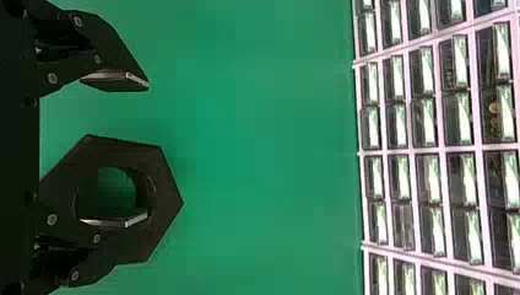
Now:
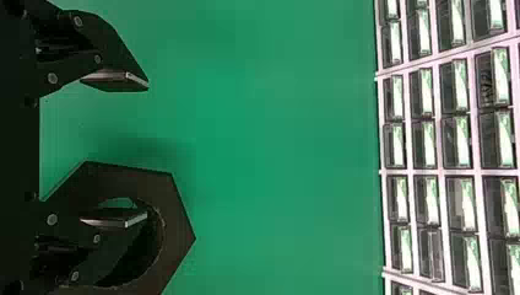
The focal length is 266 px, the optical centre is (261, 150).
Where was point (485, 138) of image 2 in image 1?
[447, 118]
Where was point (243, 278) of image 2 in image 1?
[229, 245]
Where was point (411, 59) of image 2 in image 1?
[384, 47]
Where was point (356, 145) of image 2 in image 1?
[334, 129]
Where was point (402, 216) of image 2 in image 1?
[378, 193]
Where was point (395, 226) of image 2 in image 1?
[372, 203]
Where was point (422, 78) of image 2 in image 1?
[394, 64]
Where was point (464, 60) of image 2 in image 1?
[430, 48]
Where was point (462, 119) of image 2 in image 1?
[429, 102]
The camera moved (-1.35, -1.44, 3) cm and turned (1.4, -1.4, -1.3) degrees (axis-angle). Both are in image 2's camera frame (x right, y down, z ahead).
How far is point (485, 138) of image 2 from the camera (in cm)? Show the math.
Same point in image 1: (447, 118)
Lens distortion: small
Without the rotation = (447, 118) rotated by (-1.4, 1.4, 1.3) degrees = (457, 128)
Parallax in x = 457 − 485 = -28 px
Pixels from centre = 457 − 261 = 196 px
Depth = (focal length × move right − pixels from centre × move ahead) ÷ parallax = (266 × (-1.35) − 196 × 3) ÷ (-28) = (-359.1 − 588) ÷ (-28) = -947.1 ÷ (-28) = 33.8 cm
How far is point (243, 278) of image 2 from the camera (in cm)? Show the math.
Same point in image 1: (229, 245)
Lens distortion: small
Without the rotation = (229, 245) rotated by (-1.4, 1.4, 1.3) degrees = (233, 251)
Parallax in y = 251 − 278 = -27 px
Pixels from centre = 251 − 150 = 101 px
Depth = (focal length × move down − pixels from centre × move ahead) ÷ parallax = (266 × (-1.44) − 101 × 3) ÷ (-27) = (-383.04 − 303) ÷ (-27) = -686.04 ÷ (-27) = 25.4 cm
